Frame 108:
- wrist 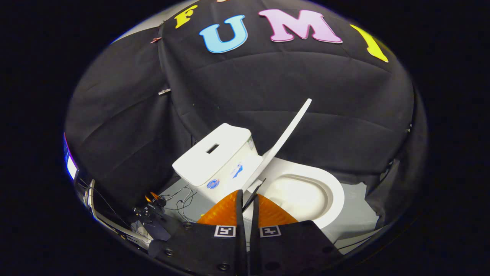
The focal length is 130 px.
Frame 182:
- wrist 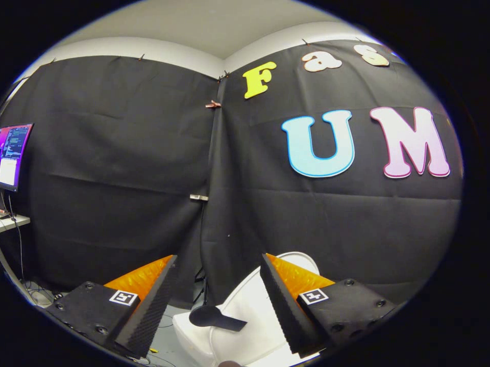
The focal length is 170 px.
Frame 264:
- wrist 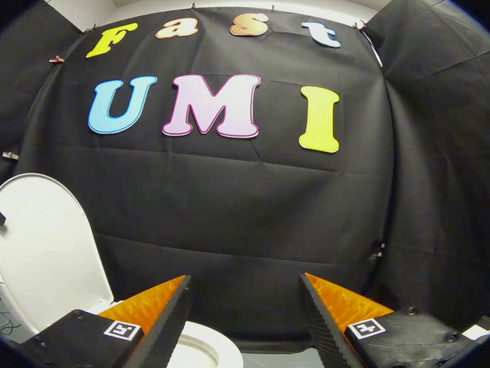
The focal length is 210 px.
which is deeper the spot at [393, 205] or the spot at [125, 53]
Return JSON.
{"estimate": "spot at [125, 53]"}
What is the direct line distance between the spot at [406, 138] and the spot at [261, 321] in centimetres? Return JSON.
{"estimate_cm": 97.2}
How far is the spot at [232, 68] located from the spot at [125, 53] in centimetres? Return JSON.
{"estimate_cm": 63.5}
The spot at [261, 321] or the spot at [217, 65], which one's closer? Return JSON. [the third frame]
{"estimate": "spot at [261, 321]"}
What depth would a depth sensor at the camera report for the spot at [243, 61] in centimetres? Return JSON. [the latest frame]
{"estimate_cm": 75.0}
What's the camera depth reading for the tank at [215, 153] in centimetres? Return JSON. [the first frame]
{"estimate_cm": 47.8}
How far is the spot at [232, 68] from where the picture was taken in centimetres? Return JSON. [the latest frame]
{"estimate_cm": 74.6}
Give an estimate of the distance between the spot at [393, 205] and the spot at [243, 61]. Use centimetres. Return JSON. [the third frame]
{"estimate_cm": 89.0}
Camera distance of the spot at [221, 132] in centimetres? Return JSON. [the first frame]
{"estimate_cm": 60.1}
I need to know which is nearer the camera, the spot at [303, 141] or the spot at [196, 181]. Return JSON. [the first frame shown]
{"estimate": "spot at [196, 181]"}
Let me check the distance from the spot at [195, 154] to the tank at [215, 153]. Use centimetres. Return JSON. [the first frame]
{"estimate_cm": 8.8}
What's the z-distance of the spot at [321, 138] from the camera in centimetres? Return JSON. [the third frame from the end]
{"estimate_cm": 63.0}
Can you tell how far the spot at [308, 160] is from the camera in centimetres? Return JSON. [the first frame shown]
{"estimate_cm": 78.9}
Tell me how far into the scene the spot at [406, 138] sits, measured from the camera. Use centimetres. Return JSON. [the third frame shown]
{"estimate_cm": 64.6}
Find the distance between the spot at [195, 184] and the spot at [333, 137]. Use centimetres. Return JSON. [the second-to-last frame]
{"estimate_cm": 79.9}
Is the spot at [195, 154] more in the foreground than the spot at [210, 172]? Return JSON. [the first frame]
{"estimate": false}
